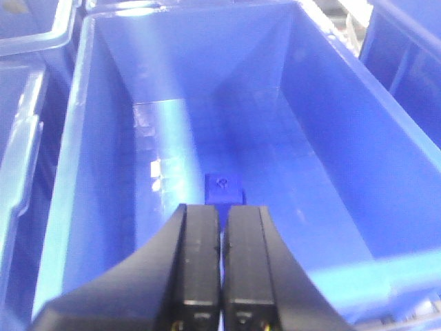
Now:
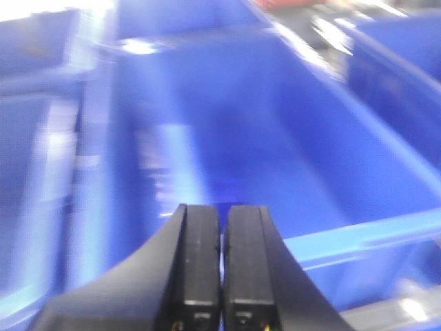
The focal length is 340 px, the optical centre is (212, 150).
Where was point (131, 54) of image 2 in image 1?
[122, 17]
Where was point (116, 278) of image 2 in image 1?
on the gripper
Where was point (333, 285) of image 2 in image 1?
hidden
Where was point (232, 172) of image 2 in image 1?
[233, 159]
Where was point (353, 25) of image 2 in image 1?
out of view
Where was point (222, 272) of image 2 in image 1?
moved
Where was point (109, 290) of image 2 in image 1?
on the gripper
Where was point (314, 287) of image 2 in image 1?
on the gripper
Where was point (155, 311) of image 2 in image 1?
on the gripper
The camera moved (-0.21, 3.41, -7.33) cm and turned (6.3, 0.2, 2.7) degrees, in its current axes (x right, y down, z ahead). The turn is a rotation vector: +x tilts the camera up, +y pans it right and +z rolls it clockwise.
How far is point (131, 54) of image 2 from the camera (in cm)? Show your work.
In image 1: (122, 17)
Lens distortion: small
Corrected for the turn = (122, 17) rotated by (-6.3, -0.2, -2.7) degrees = (119, 63)
Parallax in x = 119 - 131 = -12 px
Pixels from centre = 119 - 212 = -93 px
Depth = (focal length * move right - pixels from centre * move ahead) / parallax = (340 * (-0.21) - (-93) * (-7.33)) / (-12) = (-71.4 - 681.69) / (-12) = -753.09 / (-12) = 62.8 cm
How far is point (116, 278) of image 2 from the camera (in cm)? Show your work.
In image 1: it moves with the camera, so can't triangulate
Depth by eye ≈ 7.4 cm
